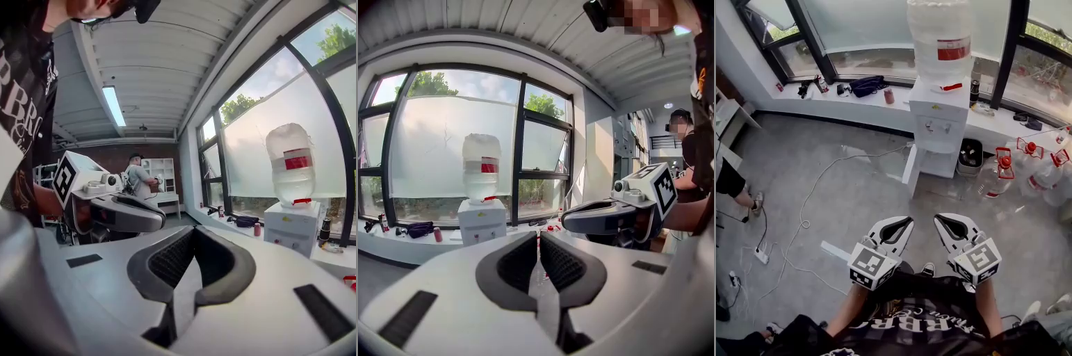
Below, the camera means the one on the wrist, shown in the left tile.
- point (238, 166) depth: 1511 millimetres
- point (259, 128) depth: 1051 millimetres
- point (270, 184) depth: 995 millimetres
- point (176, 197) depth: 3130 millimetres
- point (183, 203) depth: 3494 millimetres
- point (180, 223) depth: 2623 millimetres
